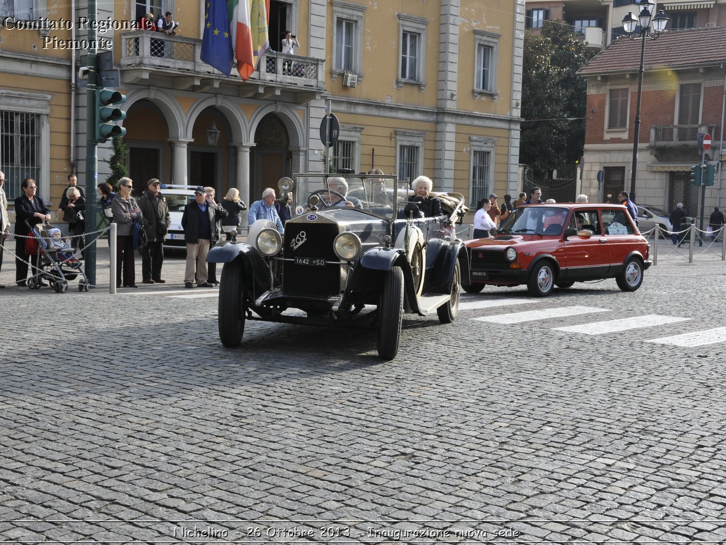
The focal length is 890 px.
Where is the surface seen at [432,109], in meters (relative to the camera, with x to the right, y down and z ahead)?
(2.60, -6.11, 33.43)

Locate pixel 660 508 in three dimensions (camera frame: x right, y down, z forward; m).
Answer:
(1.53, 1.21, 4.58)

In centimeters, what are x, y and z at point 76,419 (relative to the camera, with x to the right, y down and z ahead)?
(-192, 98, 591)

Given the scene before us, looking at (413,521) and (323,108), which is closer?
(413,521)

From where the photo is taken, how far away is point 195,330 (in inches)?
388

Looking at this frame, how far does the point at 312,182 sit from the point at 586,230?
652cm

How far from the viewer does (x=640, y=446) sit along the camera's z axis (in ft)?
18.8

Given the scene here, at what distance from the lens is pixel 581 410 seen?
664 centimetres

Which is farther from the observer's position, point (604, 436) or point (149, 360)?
point (149, 360)

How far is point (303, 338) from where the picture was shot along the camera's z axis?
9576 mm

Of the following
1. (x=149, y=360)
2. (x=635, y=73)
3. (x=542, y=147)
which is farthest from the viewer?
(x=542, y=147)

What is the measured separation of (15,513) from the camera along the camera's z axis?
4.19 m

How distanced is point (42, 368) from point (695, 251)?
1101 inches

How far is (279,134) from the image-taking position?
3131 cm

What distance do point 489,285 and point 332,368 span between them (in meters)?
8.90

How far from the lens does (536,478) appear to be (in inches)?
196

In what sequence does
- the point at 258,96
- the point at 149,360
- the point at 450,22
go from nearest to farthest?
the point at 149,360
the point at 258,96
the point at 450,22

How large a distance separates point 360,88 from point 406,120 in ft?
8.29

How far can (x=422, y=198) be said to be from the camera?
1145 centimetres

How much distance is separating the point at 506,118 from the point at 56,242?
84.7ft

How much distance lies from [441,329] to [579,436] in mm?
4612

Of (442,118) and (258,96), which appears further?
(442,118)

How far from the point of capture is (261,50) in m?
24.4
